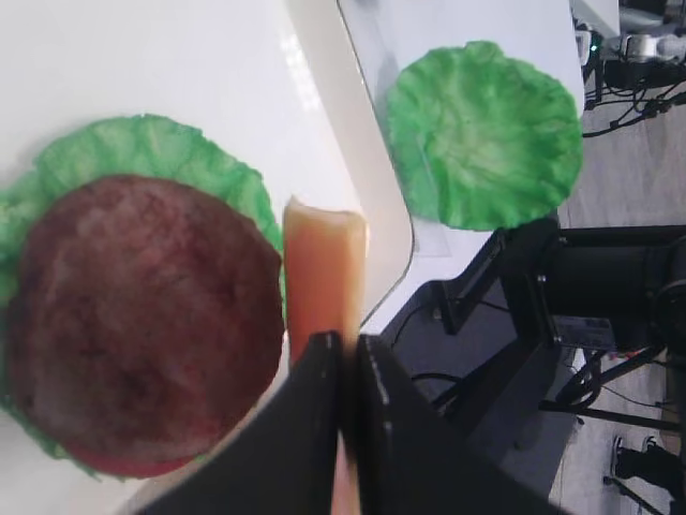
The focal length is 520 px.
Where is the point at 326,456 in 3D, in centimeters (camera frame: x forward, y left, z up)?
(8.1, 0.3, -3.4)

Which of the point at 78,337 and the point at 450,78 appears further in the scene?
the point at 450,78

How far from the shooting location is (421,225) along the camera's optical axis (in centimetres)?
34.4

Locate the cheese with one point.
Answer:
(322, 268)

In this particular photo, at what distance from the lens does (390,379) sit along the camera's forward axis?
0.094 m

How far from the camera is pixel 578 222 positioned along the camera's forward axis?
288.1cm

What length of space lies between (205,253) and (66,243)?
0.141ft

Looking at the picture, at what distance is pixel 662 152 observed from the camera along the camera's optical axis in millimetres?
4049

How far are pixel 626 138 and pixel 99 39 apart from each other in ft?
12.555

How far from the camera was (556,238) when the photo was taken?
51.9 cm

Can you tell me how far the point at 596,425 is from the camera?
2.990 meters

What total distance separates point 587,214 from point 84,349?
317.8cm

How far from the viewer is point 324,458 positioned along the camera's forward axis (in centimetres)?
7.7

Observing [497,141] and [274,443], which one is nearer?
[274,443]

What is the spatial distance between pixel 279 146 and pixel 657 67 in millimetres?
1236

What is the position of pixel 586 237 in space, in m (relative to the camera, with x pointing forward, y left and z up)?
(1.640, -0.753, -0.008)

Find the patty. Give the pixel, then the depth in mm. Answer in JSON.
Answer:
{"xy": [139, 321], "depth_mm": 154}

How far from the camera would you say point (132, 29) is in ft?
0.657

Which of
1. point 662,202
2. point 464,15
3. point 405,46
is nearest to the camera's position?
point 405,46
